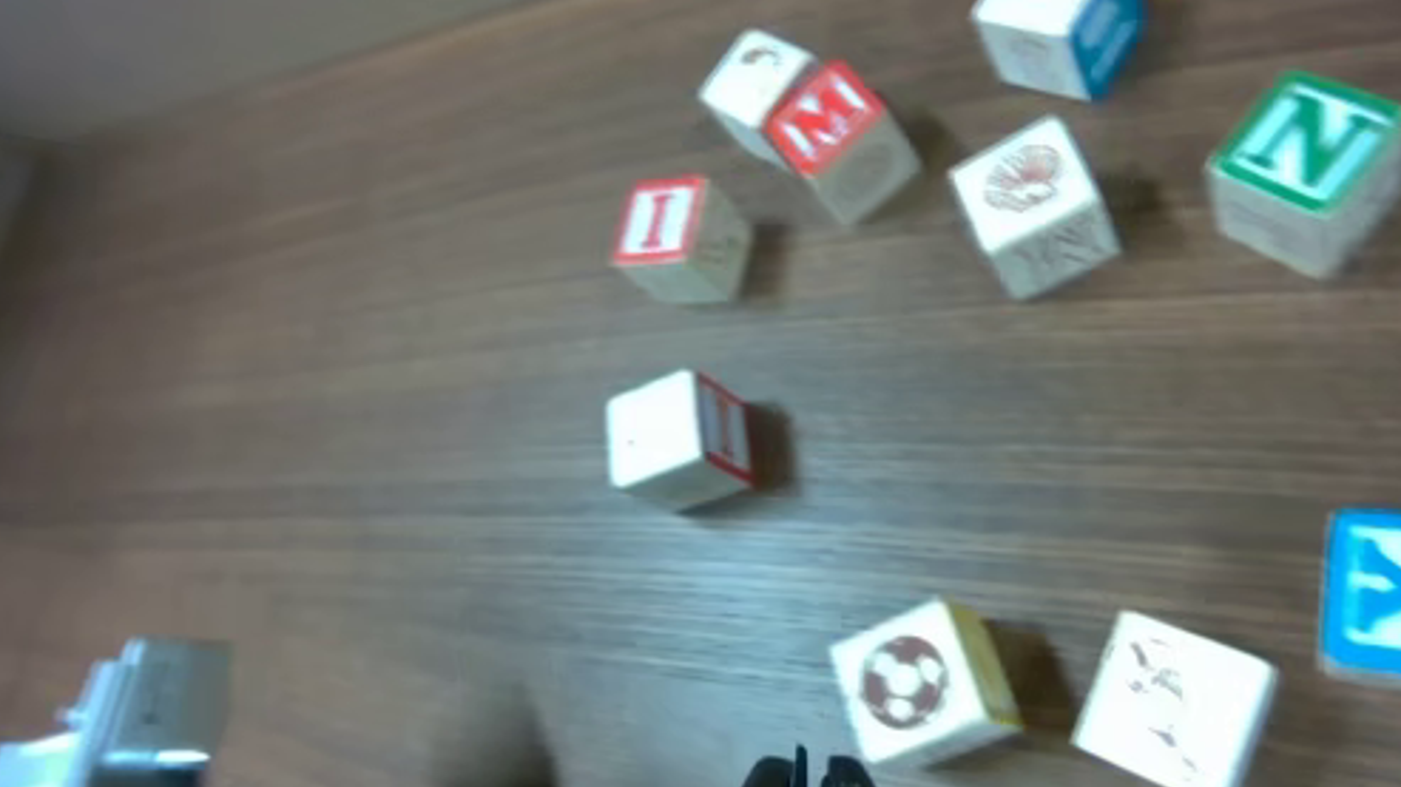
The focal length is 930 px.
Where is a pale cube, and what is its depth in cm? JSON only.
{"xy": [1180, 694], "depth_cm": 18.0}
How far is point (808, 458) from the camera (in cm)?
27.3
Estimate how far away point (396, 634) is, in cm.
33.5
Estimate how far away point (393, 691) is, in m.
0.327
